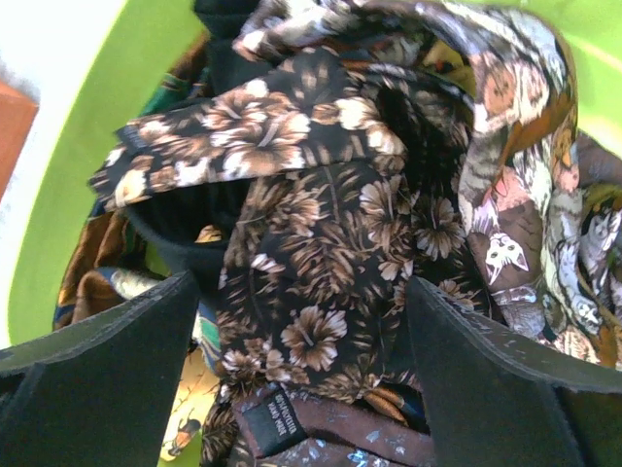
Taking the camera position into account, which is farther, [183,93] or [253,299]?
[183,93]

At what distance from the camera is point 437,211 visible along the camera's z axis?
0.573 ft

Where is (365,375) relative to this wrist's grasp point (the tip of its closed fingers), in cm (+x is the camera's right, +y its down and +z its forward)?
(2.3, 3.3, 0.2)

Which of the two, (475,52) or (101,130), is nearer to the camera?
(475,52)

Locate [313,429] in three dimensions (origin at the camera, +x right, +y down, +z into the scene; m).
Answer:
(0.001, 0.084, 0.179)

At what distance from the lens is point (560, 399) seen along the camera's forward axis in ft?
0.177

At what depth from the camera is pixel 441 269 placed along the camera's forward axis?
17.5cm

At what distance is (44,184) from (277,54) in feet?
0.375

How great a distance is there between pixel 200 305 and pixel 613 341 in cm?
16.8

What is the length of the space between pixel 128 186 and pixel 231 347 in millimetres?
71

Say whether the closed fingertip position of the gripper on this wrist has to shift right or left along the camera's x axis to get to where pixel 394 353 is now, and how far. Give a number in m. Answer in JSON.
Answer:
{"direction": "right", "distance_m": 0.035}

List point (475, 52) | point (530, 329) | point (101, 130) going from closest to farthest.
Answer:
point (475, 52), point (530, 329), point (101, 130)

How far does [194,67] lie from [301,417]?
0.558 ft

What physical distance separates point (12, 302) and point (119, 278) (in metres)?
0.046

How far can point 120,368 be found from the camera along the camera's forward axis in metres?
0.092

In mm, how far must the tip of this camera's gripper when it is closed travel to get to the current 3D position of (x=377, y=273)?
28

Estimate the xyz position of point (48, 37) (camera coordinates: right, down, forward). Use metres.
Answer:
(-0.159, -0.119, 0.255)

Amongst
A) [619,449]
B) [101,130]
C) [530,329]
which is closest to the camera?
[619,449]

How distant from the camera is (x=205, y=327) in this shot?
0.190m

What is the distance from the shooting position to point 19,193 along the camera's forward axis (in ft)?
0.893

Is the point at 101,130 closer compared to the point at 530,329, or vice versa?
the point at 530,329

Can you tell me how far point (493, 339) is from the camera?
8.9 cm

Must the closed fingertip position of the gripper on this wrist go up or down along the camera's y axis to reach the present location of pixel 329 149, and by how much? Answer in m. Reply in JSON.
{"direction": "up", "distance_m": 0.043}

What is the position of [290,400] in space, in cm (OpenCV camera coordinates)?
(-0.9, 7.2, 18.0)

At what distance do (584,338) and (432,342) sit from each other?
0.279 feet

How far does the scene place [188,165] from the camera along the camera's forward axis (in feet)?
0.438

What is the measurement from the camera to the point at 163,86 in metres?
0.202
